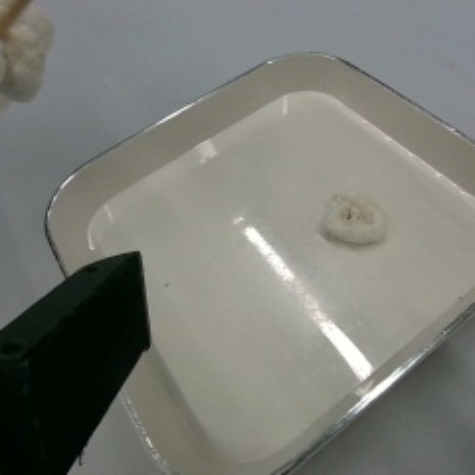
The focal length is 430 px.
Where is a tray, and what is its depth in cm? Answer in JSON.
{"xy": [297, 315], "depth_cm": 14.9}
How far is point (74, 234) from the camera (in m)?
0.176
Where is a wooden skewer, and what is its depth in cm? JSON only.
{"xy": [6, 22], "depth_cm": 9.1}
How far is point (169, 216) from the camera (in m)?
0.183
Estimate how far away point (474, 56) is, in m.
0.220
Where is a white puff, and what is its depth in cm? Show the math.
Pixel: (353, 218)
Edges: (323, 219), (384, 219)
Size in the image = 384 - 323 = 61 px
Actual size ≈ 2.3 cm
Distance from the camera = focal length * actual size / size in the image = 430 * 2.3 / 61 = 16.2 cm
